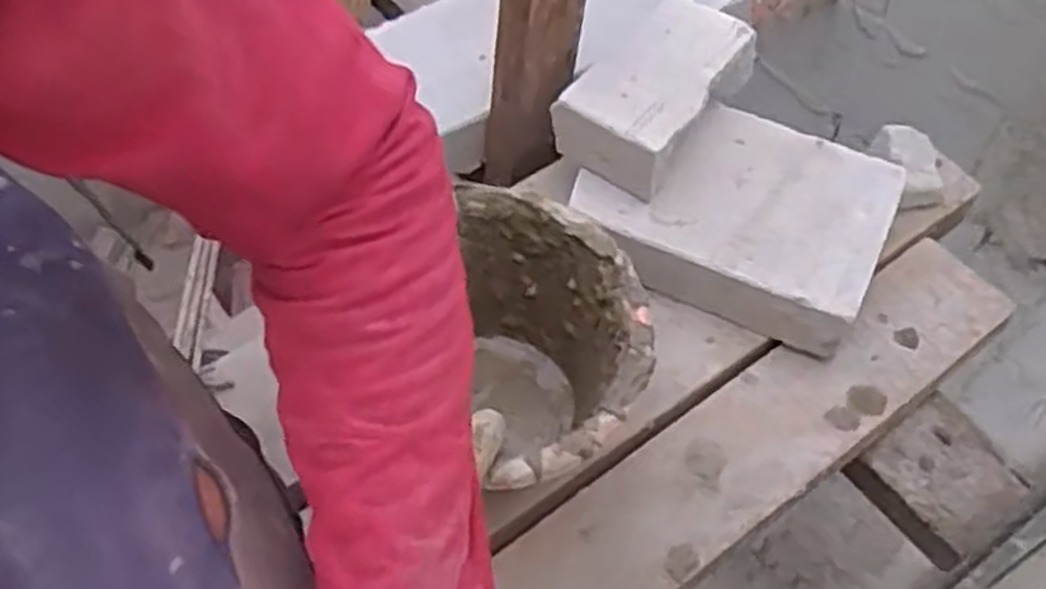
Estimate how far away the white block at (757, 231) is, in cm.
92.6
